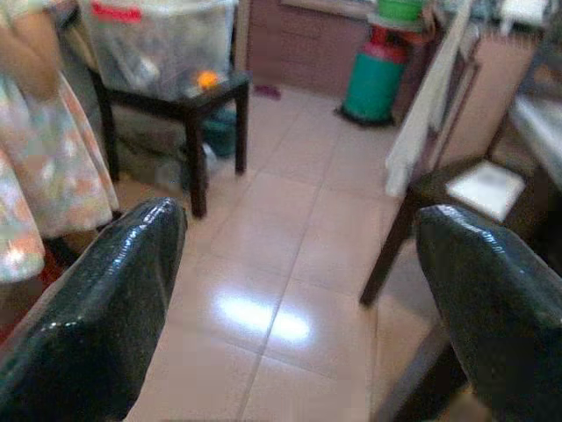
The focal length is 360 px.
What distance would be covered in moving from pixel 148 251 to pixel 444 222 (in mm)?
68

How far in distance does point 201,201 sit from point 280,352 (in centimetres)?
53.7

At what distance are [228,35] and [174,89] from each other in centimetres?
32.1

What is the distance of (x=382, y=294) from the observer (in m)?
1.050

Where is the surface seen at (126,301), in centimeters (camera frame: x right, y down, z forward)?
(-2.8, 1.7, 6.4)

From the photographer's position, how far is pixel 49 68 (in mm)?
524

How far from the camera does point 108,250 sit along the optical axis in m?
0.069

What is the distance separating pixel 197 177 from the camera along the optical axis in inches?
43.35

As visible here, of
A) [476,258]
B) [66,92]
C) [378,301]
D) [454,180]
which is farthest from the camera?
[378,301]

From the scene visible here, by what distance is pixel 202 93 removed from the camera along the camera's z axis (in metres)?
1.053

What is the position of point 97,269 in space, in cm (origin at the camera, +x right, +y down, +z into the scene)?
(-3.3, 1.1, 6.4)

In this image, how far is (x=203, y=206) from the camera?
1.184 metres

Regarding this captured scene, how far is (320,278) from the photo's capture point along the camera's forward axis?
3.530ft

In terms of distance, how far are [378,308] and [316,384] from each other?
288 mm

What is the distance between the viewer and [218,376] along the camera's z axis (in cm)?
83.2

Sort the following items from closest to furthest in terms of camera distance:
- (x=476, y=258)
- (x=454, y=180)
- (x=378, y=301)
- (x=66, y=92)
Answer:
(x=476, y=258) → (x=66, y=92) → (x=454, y=180) → (x=378, y=301)

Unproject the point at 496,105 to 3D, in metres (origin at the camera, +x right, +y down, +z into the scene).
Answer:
(0.613, -0.288, 1.010)

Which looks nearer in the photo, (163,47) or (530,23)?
(163,47)

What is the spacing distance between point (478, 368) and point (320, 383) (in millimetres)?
862

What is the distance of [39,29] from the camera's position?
1.658 feet

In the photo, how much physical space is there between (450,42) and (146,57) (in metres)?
0.903

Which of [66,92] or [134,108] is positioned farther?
[134,108]

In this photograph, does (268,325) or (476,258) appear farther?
(268,325)
